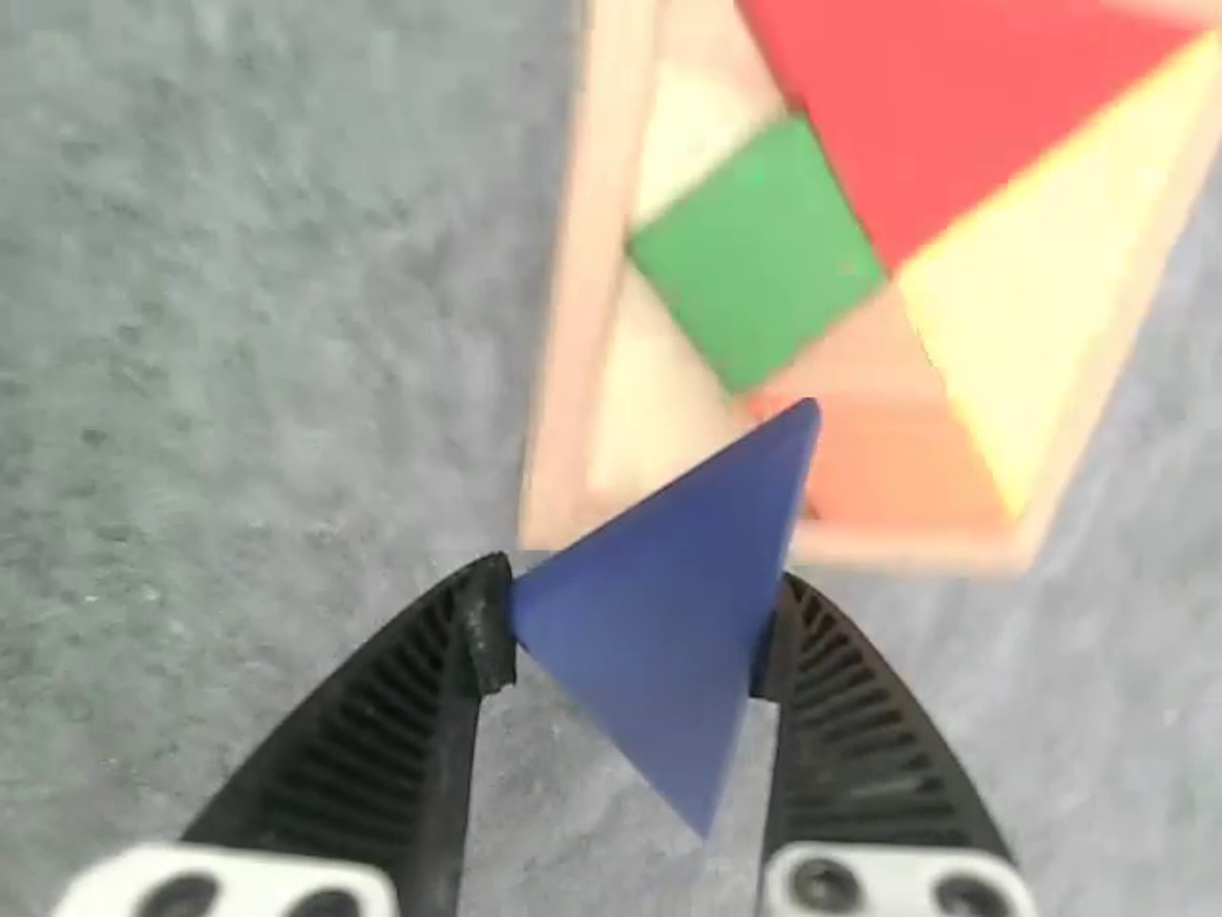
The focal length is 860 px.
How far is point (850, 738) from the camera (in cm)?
9.5
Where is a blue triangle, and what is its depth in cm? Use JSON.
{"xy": [669, 595], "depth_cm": 12.0}
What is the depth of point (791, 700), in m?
0.102
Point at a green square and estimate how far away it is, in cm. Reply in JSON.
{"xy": [762, 251], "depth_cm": 15.4}
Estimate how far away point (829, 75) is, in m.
0.145
